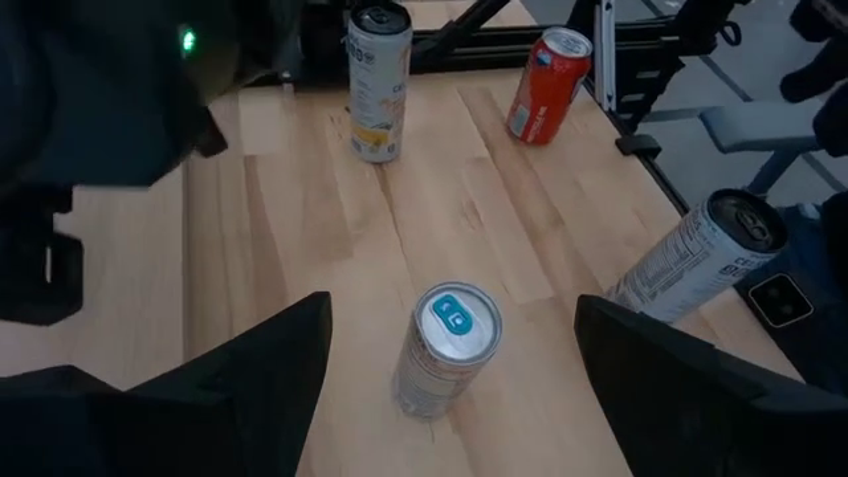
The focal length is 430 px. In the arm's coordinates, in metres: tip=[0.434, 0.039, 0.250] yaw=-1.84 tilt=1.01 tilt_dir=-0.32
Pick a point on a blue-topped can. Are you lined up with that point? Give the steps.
Blue-topped can: at (455, 326)
Where the gripper would land if lowered straight down: below the image
Offset right in the image ≈ 0.015 m
Offset up in the image ≈ 0.059 m
Image right, in the arm's axes = (cos(yaw), sin(yaw)) = (cos(-1.84), sin(-1.84)) = (-0.266, -0.964)
Image up, in the arm's axes = (-sin(yaw), cos(yaw)) = (0.964, -0.266)
Move = offset right × image right + offset up × image up = 0.015 × (-0.266, -0.964) + 0.059 × (0.964, -0.266) = (0.053, -0.030) m
Goal = tip + move = (0.434, 0.039) + (0.053, -0.030) = (0.487, 0.009) m
Length of the move = √(0.053² + (-0.030)²) = 0.061 m
Lined up (within 0.02 m)? 0.061 ≥ 0.02, so no
